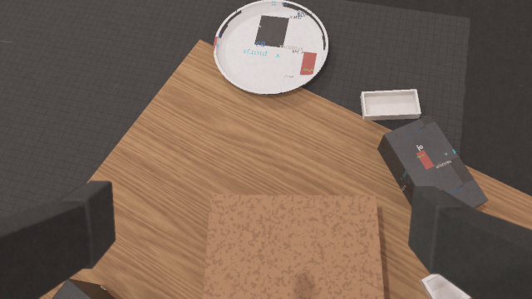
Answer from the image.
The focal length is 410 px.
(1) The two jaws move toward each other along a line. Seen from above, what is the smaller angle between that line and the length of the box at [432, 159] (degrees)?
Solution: 66
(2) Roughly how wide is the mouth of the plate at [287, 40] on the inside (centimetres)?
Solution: 15.8
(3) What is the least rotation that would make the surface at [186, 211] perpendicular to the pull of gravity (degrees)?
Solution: 0
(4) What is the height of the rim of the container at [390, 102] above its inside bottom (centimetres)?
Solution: 1.0
